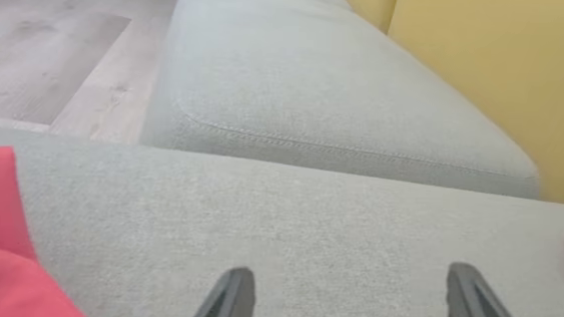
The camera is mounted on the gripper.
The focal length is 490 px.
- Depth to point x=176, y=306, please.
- About 234mm.
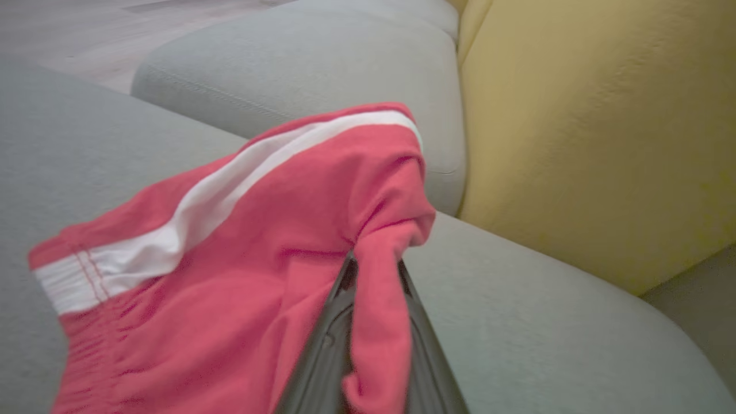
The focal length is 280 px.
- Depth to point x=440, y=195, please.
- About 448mm.
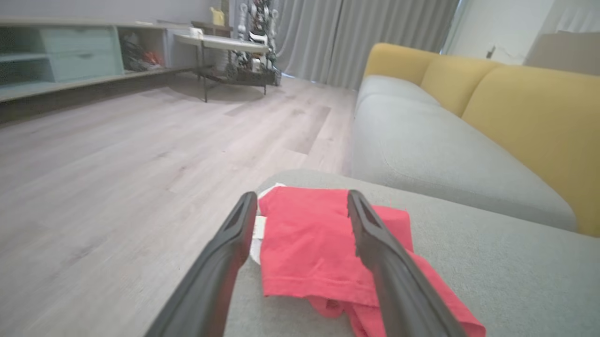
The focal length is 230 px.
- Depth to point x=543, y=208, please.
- About 542mm.
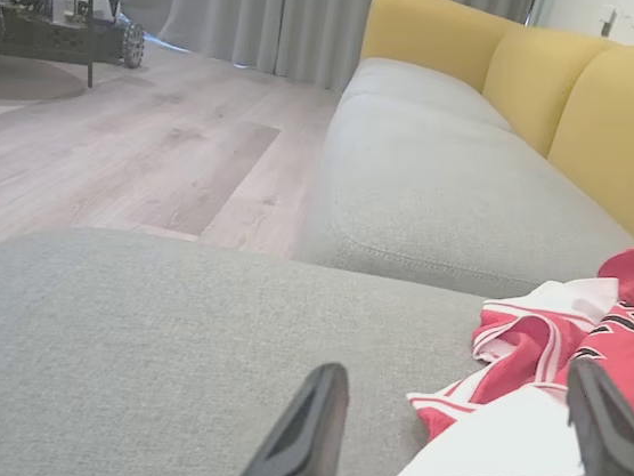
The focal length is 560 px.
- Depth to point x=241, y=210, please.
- About 1475mm.
